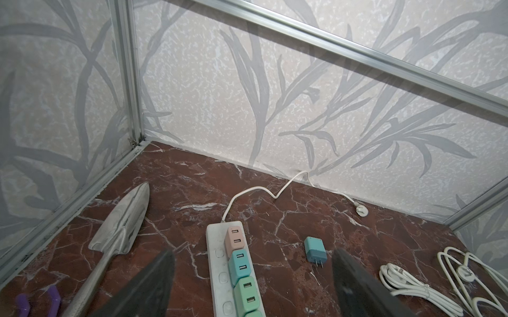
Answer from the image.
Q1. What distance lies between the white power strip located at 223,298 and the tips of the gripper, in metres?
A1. 0.26 metres

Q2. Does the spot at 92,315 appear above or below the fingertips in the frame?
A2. below

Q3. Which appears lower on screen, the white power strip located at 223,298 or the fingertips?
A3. the white power strip located at 223,298

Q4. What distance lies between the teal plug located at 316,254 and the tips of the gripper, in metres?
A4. 0.38 metres

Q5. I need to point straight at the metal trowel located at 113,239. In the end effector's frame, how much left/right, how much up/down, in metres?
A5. left: 0.25 metres and down: 0.18 metres

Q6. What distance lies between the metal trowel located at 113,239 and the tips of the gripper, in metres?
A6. 0.35 metres

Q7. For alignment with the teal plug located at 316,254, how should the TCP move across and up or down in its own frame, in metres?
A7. right: 0.14 metres and down: 0.28 metres

